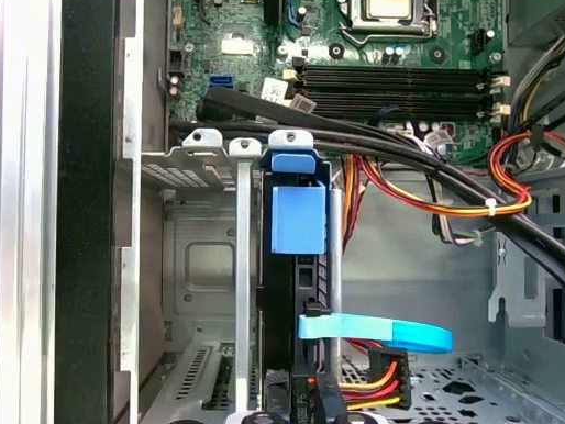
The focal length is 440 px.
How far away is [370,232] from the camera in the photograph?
33.1 cm

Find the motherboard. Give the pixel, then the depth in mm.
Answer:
(364, 29), 316 mm

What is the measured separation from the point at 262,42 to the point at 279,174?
0.18 metres

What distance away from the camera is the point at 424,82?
0.32 m

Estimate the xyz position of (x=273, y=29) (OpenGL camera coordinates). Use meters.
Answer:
(-0.007, 0.133, -0.316)

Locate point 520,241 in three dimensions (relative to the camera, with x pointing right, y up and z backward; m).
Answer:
(0.129, -0.016, -0.236)

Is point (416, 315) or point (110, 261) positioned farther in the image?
point (416, 315)

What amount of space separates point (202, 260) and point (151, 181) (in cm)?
7.6

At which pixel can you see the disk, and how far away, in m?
(296, 219), 0.168 m

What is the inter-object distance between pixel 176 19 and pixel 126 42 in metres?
0.17

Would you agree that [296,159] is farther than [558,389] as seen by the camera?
No

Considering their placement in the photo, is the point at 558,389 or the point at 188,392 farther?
the point at 558,389

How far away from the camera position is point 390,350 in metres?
0.18

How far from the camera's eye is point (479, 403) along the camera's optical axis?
0.26 meters

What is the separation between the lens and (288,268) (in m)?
0.17

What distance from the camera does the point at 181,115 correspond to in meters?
0.31

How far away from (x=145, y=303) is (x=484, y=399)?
0.21m

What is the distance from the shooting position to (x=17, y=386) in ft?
1.02

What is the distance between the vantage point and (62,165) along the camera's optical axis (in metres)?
0.15
